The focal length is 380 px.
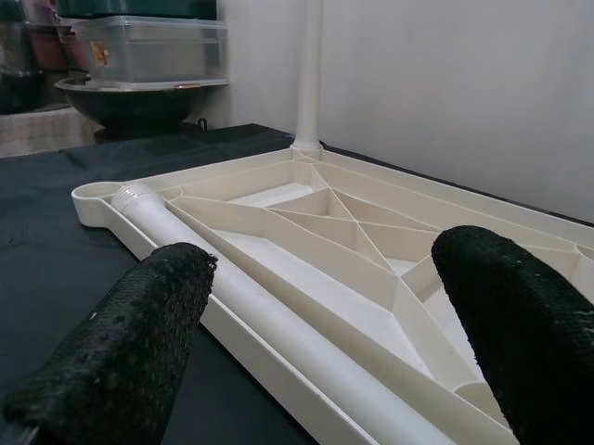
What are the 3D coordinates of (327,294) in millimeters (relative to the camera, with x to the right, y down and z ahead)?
(21, 60, 306)

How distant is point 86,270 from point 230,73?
0.75 m

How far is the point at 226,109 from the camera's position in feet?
3.29

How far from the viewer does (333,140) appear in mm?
778

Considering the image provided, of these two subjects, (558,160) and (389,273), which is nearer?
(389,273)

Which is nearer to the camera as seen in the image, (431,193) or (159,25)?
(431,193)

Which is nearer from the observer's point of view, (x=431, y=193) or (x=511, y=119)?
(x=431, y=193)

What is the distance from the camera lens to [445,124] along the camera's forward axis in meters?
0.61

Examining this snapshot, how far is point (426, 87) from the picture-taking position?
24.28 inches

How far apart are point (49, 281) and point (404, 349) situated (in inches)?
11.39

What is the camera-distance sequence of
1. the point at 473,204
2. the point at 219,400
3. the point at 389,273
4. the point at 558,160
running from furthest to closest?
1. the point at 558,160
2. the point at 473,204
3. the point at 389,273
4. the point at 219,400

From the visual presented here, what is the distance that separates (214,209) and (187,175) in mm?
112

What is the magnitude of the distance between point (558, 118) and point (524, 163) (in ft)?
0.23

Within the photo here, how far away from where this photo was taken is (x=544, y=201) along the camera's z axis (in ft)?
1.75

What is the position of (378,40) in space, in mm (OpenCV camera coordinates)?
(132, -312, 654)

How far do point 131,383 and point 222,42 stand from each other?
99.5 cm

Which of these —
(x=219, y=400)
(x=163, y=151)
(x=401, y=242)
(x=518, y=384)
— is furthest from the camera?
(x=163, y=151)

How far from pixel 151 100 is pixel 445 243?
90.1 centimetres

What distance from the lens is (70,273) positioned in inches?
12.82

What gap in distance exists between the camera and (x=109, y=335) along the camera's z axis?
60 millimetres

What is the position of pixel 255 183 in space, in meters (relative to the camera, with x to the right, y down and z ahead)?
(-0.061, -0.049, 0.500)

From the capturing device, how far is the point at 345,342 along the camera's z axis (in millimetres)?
228

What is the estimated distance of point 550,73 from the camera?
19.47 inches
